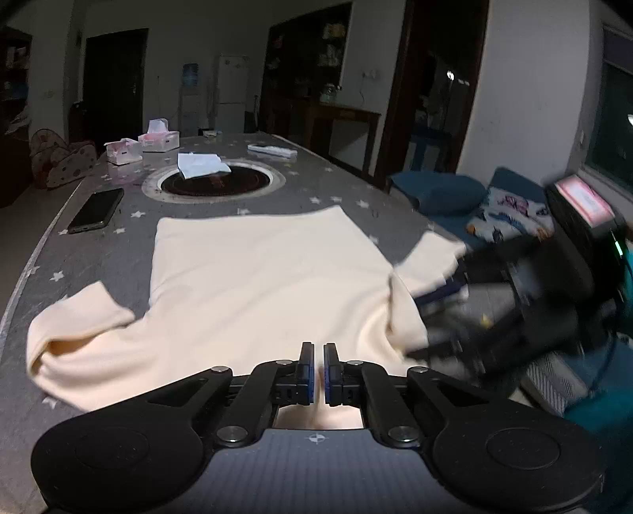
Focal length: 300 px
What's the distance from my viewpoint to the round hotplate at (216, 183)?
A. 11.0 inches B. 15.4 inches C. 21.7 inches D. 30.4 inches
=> C
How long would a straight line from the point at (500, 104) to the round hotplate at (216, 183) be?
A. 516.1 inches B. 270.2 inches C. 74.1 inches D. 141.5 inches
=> C
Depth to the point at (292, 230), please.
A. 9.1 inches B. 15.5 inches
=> B
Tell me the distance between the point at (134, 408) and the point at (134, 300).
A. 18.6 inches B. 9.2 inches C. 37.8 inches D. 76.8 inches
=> B
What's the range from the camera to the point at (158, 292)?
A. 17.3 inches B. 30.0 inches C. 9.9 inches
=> C
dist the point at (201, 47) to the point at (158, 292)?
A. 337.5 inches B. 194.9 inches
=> B
